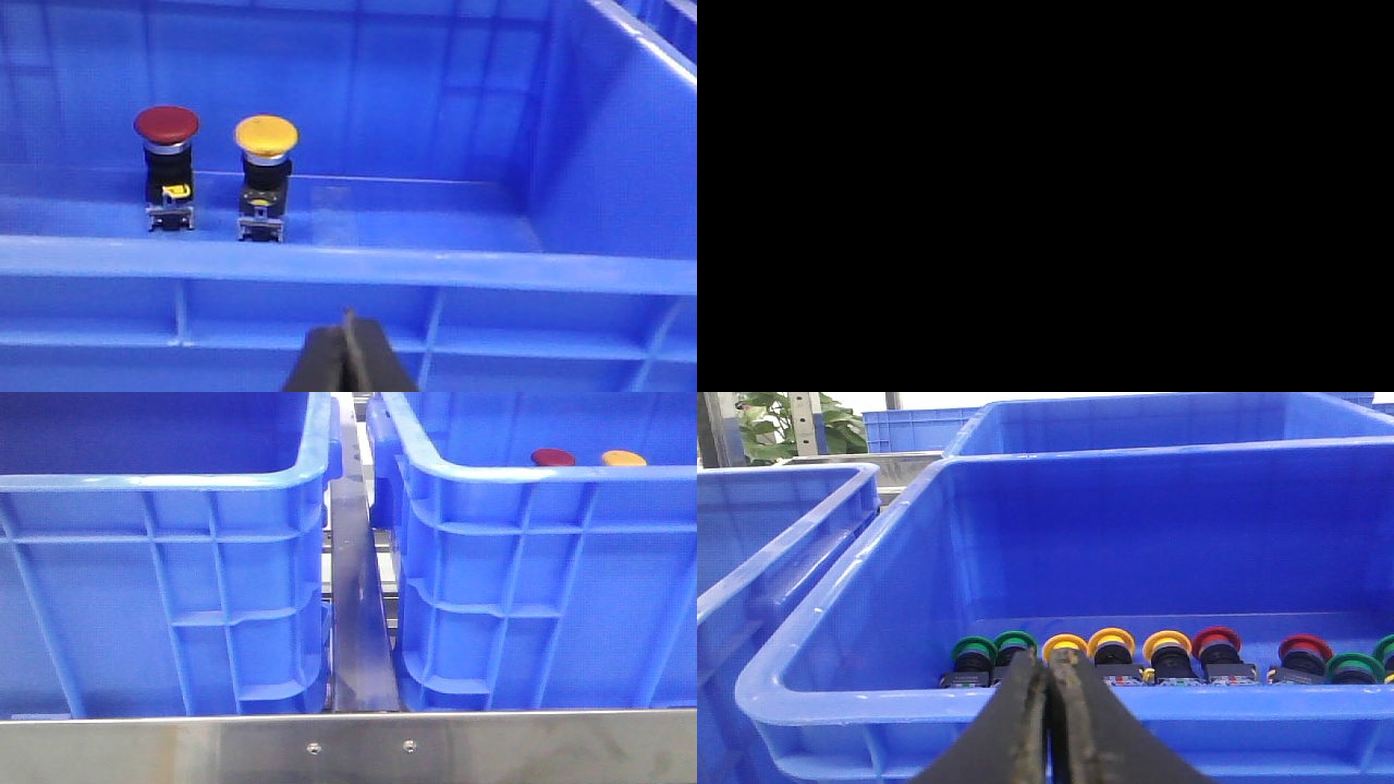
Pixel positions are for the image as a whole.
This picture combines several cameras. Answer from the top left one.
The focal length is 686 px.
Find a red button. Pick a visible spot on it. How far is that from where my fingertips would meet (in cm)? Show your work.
Where the fingertips would meet: pixel (345, 374), depth ≈ 11.7 cm
Red button: pixel (165, 126), depth ≈ 40.5 cm
Forward = object depth − fingertip depth = 40.5 − 11.7 = 28.8 cm
Right of the fingertips ≈ -10.4 cm
Down from the fingertips ≈ -6.7 cm
Total distance = √(forward² + right² + down²) = √(28.8² + (-10.4)² + (-6.7)²) = 31.3 cm
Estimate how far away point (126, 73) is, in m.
0.45
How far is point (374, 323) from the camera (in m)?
0.11
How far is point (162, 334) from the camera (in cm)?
17.6
